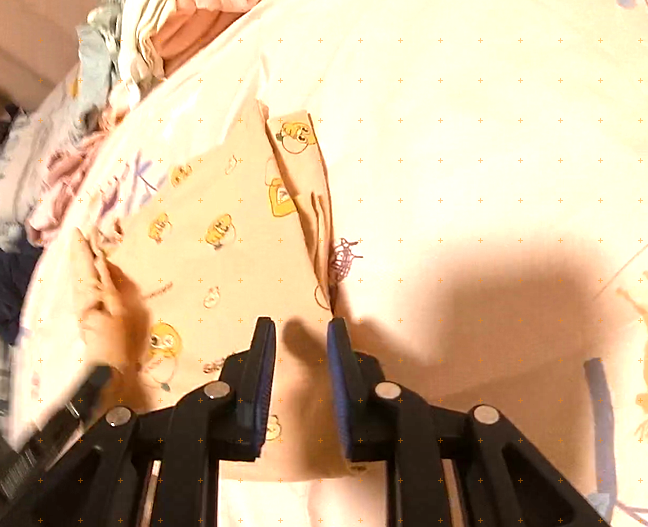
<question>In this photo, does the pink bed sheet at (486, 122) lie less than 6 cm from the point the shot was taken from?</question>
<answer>no</answer>
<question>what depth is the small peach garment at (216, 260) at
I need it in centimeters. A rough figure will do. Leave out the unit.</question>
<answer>19</answer>
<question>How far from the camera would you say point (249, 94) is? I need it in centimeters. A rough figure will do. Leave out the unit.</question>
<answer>26</answer>
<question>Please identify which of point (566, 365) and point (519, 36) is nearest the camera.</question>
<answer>point (566, 365)</answer>
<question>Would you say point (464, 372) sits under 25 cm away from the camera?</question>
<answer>yes</answer>
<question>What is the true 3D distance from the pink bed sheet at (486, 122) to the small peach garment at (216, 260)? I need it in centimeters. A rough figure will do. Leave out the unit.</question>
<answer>17</answer>
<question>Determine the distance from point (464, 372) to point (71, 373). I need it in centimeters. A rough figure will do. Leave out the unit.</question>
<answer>42</answer>
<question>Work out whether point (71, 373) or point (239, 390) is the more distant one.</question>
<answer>point (71, 373)</answer>
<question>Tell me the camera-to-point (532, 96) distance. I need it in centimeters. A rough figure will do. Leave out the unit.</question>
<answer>13</answer>
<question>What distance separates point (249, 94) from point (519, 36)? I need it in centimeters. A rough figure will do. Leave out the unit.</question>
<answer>23</answer>
